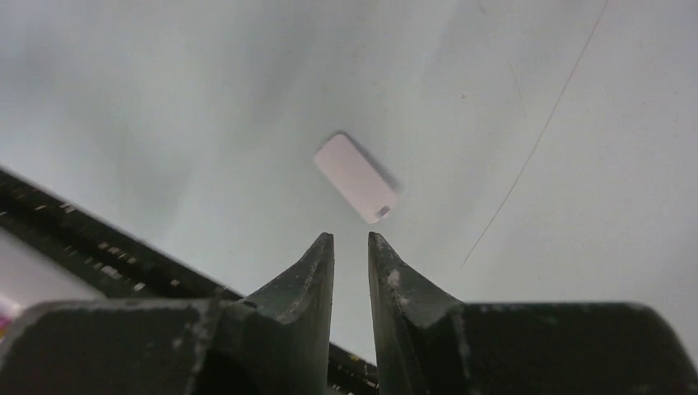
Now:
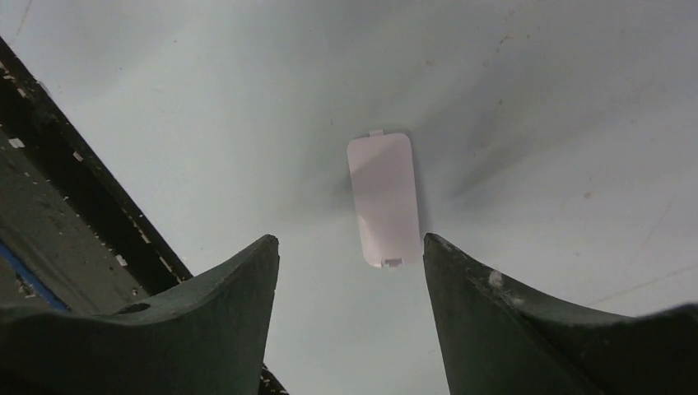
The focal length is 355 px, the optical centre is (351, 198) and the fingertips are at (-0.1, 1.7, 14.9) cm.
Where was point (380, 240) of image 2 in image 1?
[367, 201]
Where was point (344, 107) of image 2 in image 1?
[299, 142]
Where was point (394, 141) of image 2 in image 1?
[336, 141]
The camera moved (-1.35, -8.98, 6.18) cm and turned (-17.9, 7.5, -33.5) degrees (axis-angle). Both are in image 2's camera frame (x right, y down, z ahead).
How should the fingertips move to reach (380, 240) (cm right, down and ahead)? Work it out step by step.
Same point in image 1: (367, 201)
Lens distortion: small
With the camera's turn undone = (367, 201) rotated by (17.9, -7.5, 33.5) degrees = (351, 88)
Disparity in y = 88 - 240 = -152 px
Pixels from centre = 88 - 198 = -110 px
Depth = (focal length * move down - pixels from centre * move ahead) / disparity = (355 * (-8.98) - (-110) * 6.18) / (-152) = (-3187.9 - (-679.8)) / (-152) = -2508.1 / (-152) = 16.5 cm
Right of the camera = (x - centre x) * depth / focal length = (380 - 351) * 16.5 / 355 = 1.3 cm
Down from the camera = (y - centre y) * depth / focal length = (240 - 198) * 16.5 / 355 = 2.0 cm
Offset = (right, down, depth) - fingertips = (1.3, 2.0, 16.5) - (-0.1, 1.7, 14.9) = (1.4, 0.3, 1.6) cm
Is that point where the fingertips would close? maybe
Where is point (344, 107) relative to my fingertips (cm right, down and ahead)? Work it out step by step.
Same point in image 1: (299, 142)
Lens distortion: small
With the camera's turn undone = (299, 142) rotated by (17.9, -7.5, 33.5) degrees = (324, -16)
Disparity in y = -16 - 107 = -123 px
Pixels from centre = -16 - 198 = -214 px
Depth = (focal length * move down - pixels from centre * move ahead) / disparity = (355 * (-8.98) - (-214) * 6.18) / (-123) = (-3187.9 - (-1322.52)) / (-123) = -1865.38 / (-123) = 15.2 cm
Right of the camera = (x - centre x) * depth / focal length = (344 - 351) * 15.2 / 355 = -0.3 cm
Down from the camera = (y - centre y) * depth / focal length = (107 - 198) * 15.2 / 355 = -3.9 cm
Offset = (right, down, depth) - fingertips = (-0.3, -3.9, 15.2) - (-0.1, 1.7, 14.9) = (-0.2, -5.6, 0.3) cm
Is that point where the fingertips would close? no
